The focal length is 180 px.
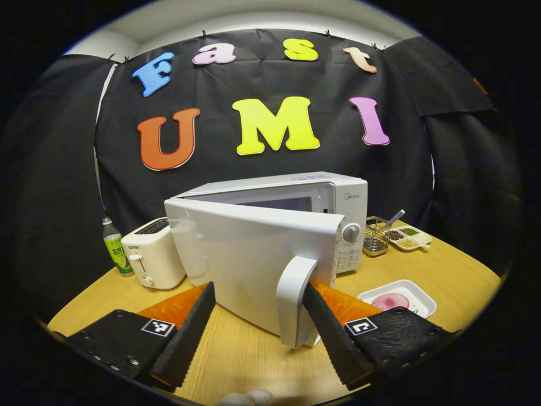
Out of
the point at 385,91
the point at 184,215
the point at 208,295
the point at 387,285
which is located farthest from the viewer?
the point at 385,91

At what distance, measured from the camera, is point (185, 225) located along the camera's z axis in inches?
9.76

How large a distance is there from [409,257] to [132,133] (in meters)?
1.16

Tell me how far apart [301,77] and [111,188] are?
41.44 inches

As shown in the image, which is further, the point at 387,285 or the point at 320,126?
the point at 320,126

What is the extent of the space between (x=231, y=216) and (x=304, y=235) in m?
0.08

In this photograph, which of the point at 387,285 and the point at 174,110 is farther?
the point at 174,110

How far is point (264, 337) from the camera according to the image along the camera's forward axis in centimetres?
21.8

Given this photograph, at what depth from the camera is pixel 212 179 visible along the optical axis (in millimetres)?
689

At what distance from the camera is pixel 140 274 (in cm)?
31.8

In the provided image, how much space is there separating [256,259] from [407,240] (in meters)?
0.52

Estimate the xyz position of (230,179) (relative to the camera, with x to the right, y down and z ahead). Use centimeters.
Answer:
(-16.1, -10.7, 70.3)

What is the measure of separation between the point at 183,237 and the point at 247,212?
161 millimetres

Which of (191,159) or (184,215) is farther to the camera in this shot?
(191,159)

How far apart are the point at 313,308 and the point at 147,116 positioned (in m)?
0.92

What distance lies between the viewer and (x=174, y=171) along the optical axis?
0.65 metres

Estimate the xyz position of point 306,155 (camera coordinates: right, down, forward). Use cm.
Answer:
(15.1, -22.1, 71.1)

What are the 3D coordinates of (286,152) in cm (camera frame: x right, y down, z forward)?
(6.7, -23.3, 70.6)

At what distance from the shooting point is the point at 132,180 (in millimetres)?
610

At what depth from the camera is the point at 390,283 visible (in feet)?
0.92

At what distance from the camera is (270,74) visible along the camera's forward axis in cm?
62.4

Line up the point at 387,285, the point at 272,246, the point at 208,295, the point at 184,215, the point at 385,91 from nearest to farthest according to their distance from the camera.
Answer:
the point at 208,295, the point at 272,246, the point at 184,215, the point at 387,285, the point at 385,91

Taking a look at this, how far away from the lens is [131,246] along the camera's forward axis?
0.30 m
